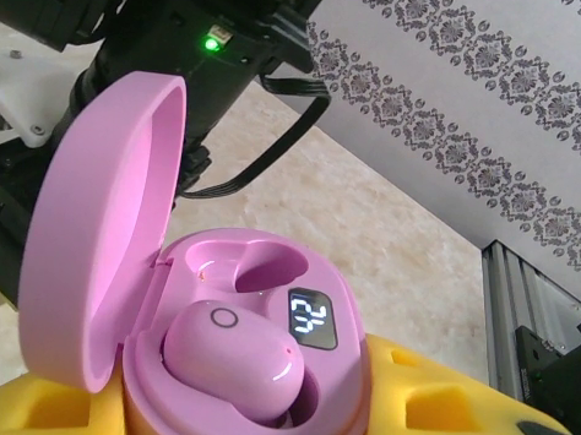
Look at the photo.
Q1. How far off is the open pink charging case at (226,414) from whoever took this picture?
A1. Its depth is about 6.5 cm.

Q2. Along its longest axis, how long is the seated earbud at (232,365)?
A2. 2.1 cm or so.

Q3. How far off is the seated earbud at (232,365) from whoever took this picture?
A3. I'd say 6.7 cm.

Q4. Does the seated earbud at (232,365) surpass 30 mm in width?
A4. No.

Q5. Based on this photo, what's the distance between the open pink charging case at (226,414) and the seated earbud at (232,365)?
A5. approx 0.6 cm

